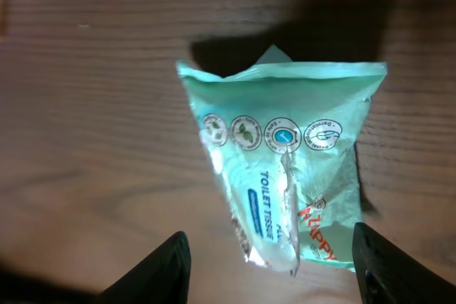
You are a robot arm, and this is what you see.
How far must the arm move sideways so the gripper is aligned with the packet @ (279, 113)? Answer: Right 6 mm.
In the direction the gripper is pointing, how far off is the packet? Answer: Roughly 23 mm.
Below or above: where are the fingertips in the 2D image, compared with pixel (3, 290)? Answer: Above.
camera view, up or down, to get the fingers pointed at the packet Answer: Up.
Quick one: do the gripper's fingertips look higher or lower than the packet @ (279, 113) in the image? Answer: Lower.
